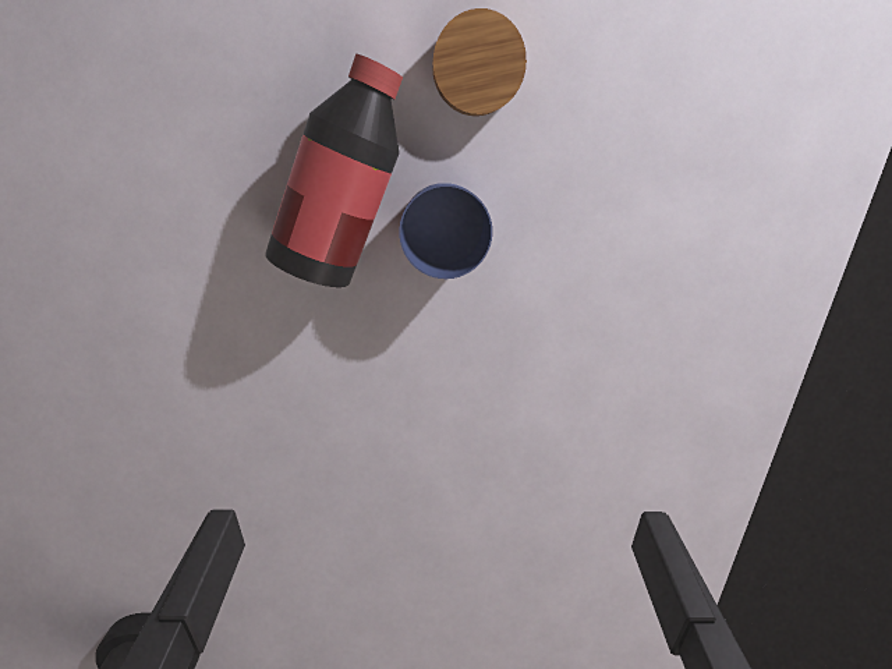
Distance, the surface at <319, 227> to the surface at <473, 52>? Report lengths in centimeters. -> 14.2
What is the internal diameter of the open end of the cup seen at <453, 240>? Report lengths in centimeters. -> 5.7
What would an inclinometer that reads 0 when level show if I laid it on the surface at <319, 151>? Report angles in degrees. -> 26
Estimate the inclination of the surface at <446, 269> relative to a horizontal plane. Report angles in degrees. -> 87
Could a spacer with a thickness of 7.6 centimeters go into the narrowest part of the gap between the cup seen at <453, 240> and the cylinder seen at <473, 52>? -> no
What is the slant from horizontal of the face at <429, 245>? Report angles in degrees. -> 0
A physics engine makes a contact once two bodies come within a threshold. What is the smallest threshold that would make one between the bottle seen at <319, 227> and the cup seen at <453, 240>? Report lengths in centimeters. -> 1.6
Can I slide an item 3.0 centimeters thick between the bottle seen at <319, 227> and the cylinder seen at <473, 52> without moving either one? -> no
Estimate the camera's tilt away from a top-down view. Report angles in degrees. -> 21
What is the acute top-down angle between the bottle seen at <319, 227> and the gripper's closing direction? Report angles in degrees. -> 67
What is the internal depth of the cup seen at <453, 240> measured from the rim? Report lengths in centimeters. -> 3.6
